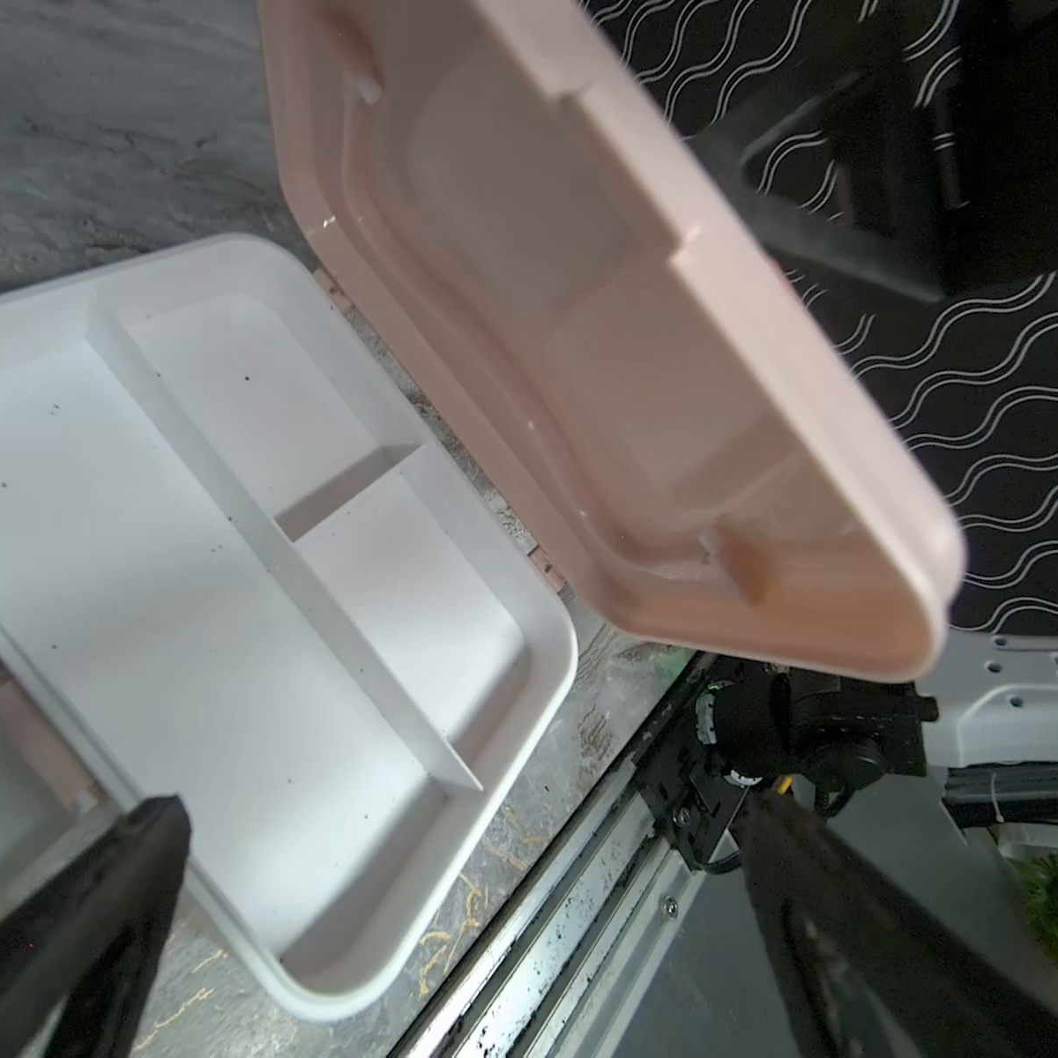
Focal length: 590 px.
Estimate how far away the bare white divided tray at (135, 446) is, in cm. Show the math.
Physical size ≈ 22.4 cm
Edge pixels: (14, 293), (465, 857)
Size in the image = √((465 − 14)² + (857 − 293)²) = 722 px
Distance = focal length × physical size / size in the image = 590 × 22.4 / 722 = 18.3 cm
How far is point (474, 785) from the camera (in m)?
0.21
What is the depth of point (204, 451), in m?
0.20
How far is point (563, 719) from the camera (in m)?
0.39
